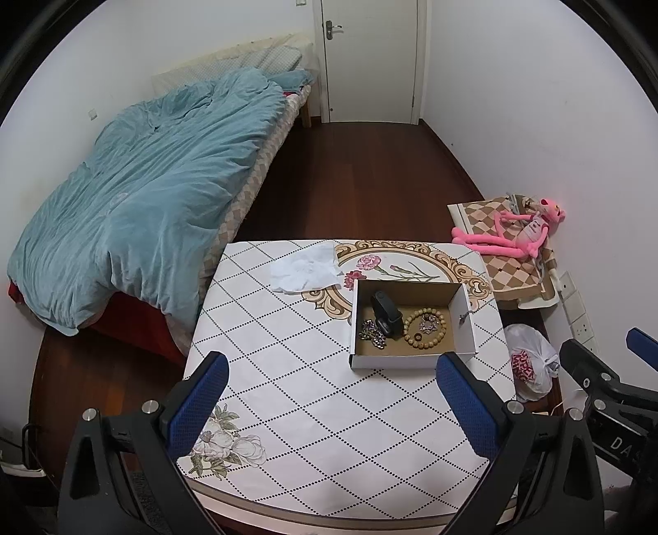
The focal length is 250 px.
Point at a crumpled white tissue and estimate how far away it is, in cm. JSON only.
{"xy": [306, 272], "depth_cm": 46.5}
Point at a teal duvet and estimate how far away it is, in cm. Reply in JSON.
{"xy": [144, 206], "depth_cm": 38.8}
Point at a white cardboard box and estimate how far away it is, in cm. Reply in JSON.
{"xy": [395, 362], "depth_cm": 32.7}
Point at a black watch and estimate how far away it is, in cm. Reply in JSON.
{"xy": [387, 315], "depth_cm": 36.6}
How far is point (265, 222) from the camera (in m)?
1.226
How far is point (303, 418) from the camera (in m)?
0.323
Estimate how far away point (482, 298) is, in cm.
41.8
